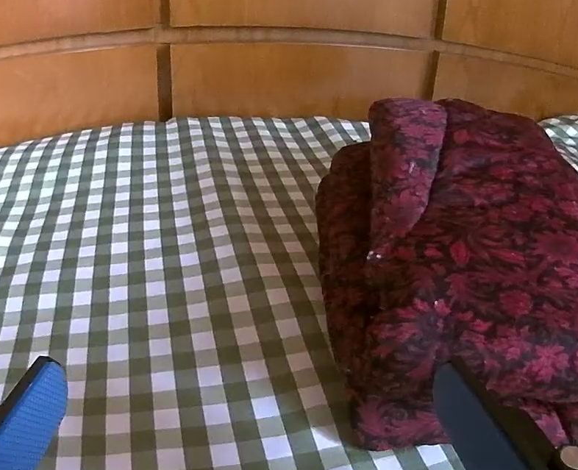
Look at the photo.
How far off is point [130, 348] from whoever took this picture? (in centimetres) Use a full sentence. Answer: Relative to the camera, point [130, 348] sits at a depth of 28.2 cm.
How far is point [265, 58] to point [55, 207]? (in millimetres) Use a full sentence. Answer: The estimated distance from point [55, 207] to point [265, 58] is 345 mm.
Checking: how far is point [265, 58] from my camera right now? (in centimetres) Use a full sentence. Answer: In this image, the depth of point [265, 58] is roughly 59.0 cm.
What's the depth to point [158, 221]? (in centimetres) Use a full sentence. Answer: The z-distance from the camera to point [158, 221] is 40.1 cm.
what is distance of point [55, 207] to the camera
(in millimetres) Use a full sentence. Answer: The range from the camera to point [55, 207] is 413 mm.
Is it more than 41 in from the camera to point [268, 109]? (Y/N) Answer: N
